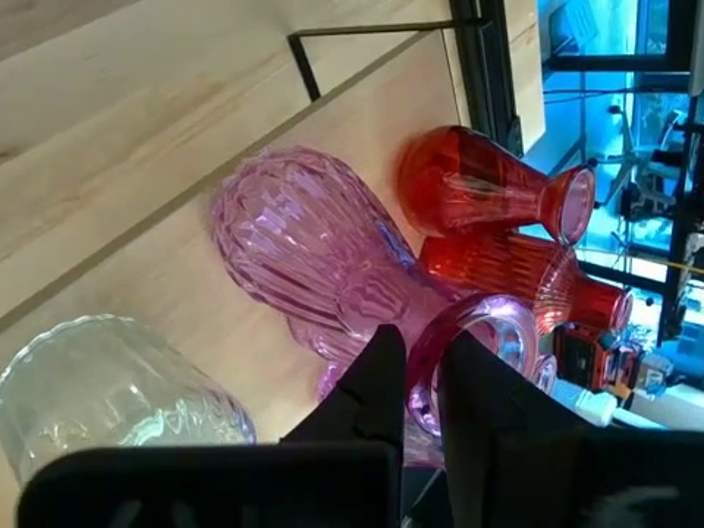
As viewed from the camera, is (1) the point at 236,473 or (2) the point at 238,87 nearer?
(1) the point at 236,473

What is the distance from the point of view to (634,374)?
13.068ft

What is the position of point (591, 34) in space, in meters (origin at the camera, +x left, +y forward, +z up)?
(-1.298, 2.501, 1.242)

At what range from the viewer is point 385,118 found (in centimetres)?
26.7

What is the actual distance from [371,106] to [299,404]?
17.3 centimetres

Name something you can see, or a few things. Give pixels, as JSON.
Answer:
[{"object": "pink vase", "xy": [371, 279]}, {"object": "clear vase", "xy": [113, 389]}]

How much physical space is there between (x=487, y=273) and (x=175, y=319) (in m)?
0.179

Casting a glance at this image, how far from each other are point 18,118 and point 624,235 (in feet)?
12.739

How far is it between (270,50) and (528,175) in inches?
9.03

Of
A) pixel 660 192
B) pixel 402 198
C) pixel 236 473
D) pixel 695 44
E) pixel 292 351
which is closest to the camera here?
pixel 236 473

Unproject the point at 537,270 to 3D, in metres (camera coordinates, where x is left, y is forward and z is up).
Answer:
(-0.106, 0.268, -0.004)

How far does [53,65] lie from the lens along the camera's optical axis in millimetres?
275

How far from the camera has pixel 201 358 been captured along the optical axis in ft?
0.729

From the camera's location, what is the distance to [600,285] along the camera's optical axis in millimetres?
268

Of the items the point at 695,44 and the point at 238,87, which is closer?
the point at 238,87

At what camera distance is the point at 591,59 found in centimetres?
225.0

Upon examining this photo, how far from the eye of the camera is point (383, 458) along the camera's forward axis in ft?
0.113

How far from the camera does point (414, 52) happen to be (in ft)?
0.884
